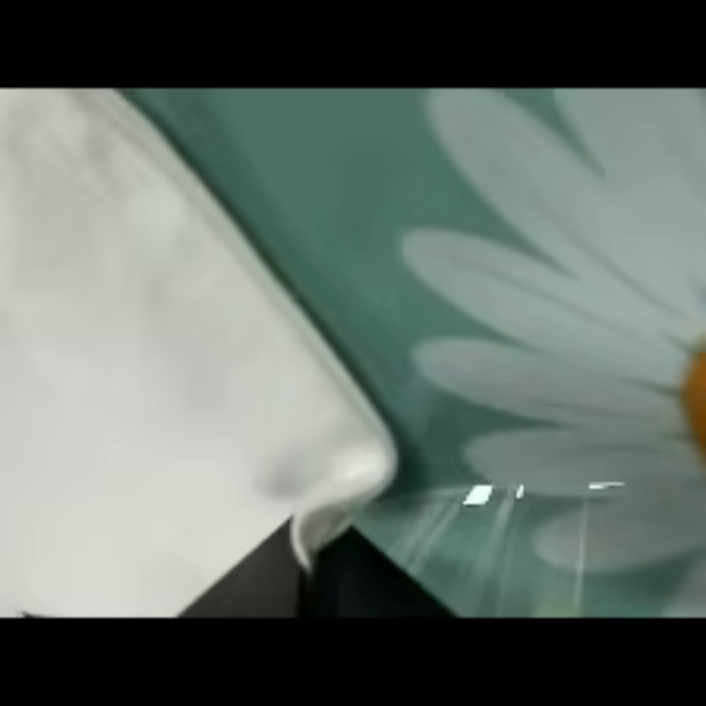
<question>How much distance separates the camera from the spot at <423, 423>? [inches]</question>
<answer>Approximately 5.3in.</answer>
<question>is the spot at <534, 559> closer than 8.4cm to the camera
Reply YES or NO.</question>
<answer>NO.</answer>
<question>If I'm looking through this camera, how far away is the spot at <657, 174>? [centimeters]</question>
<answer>Approximately 8.4cm.</answer>
